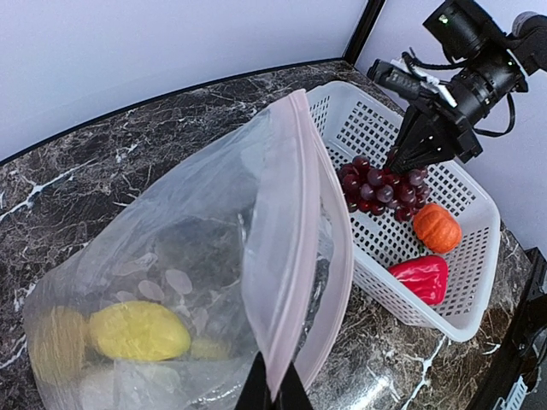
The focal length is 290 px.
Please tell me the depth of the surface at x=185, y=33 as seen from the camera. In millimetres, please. It's 429 millimetres away.
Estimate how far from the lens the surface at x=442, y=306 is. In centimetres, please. About 32.1 centimetres.
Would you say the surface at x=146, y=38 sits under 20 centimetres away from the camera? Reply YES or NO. NO.
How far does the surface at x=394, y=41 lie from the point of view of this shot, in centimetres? The camera is 62.9 centimetres from the surface at x=394, y=41.
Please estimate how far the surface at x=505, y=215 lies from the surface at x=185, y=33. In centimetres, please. It's about 81.5 centimetres.
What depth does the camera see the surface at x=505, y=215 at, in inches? The camera is 22.2 inches from the surface at x=505, y=215.
